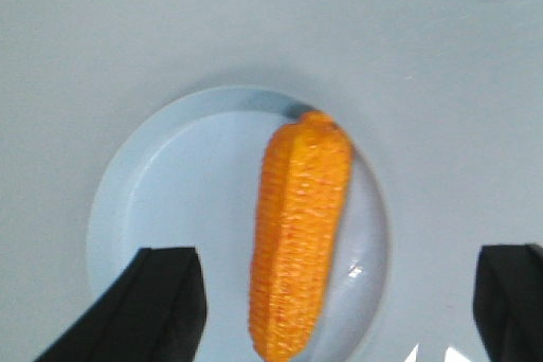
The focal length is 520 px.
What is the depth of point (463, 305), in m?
0.290
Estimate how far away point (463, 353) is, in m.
0.290
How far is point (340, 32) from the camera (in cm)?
30.5
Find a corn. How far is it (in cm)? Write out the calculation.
Location: (307, 155)
Edges: (255, 232), (332, 247)
Span in pixels = √((332 - 255)² + (247 - 232)²) = 78 px
Physical span ≈ 4.2 cm
Depth = focal length × physical span / span in pixels = 520 × 4.2 / 78 = 28.0 cm
